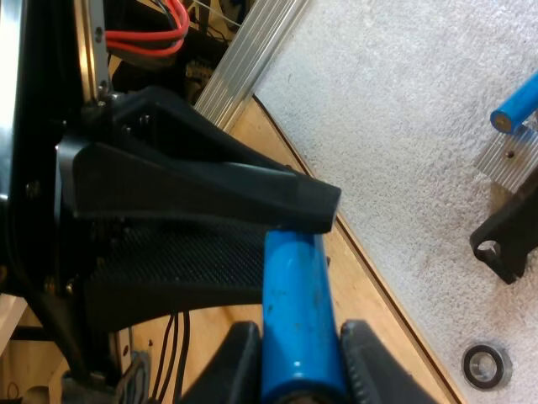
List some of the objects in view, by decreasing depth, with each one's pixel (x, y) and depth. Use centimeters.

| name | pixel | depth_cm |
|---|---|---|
| ribbed aluminum plate | [267, 23] | 60.1 |
| ribbed aluminum plate | [508, 160] | 33.6 |
| black plastic bracket | [504, 241] | 32.6 |
| black plastic bracket | [150, 155] | 14.6 |

